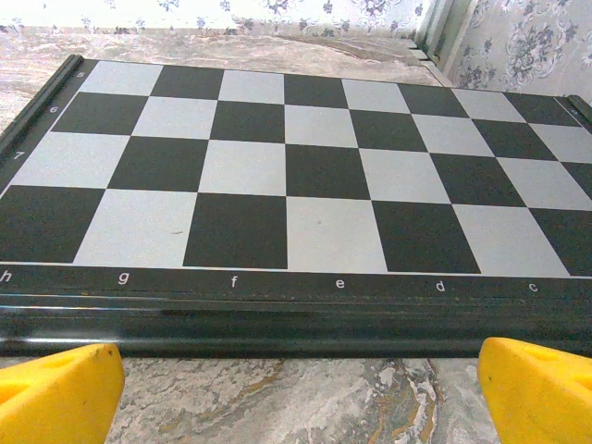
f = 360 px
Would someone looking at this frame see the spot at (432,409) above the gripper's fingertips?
no
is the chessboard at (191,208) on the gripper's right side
no
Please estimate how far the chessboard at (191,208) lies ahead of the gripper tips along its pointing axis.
7.3 cm
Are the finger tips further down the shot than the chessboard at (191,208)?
yes
